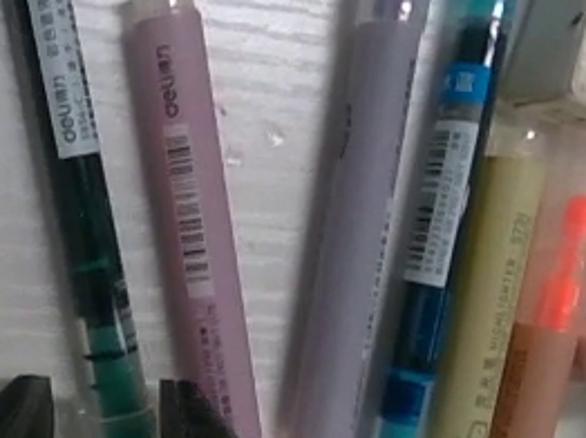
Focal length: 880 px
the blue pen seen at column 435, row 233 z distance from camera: 165 mm
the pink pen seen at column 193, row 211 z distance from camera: 149 mm
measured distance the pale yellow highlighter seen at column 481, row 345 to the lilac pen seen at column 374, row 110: 48 mm
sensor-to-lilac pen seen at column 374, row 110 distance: 159 mm
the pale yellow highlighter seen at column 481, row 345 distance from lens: 168 mm
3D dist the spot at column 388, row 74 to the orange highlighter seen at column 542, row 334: 57 mm
